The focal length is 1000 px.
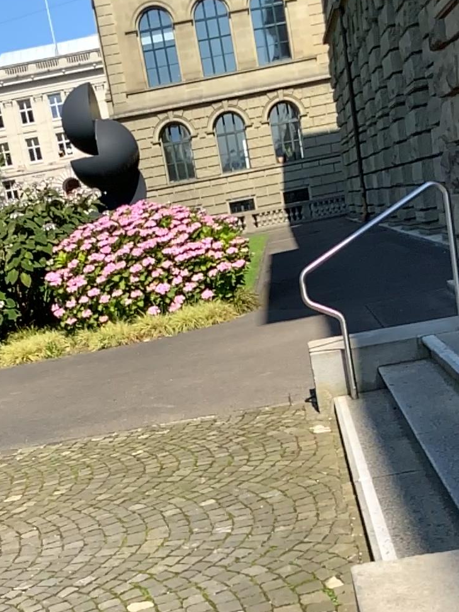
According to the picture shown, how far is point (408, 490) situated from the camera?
423 centimetres

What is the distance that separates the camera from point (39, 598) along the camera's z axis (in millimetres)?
4144

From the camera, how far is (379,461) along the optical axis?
4784mm

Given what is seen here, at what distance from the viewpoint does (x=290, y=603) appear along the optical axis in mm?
3588

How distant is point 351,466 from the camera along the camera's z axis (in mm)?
4901

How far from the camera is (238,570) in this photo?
159 inches
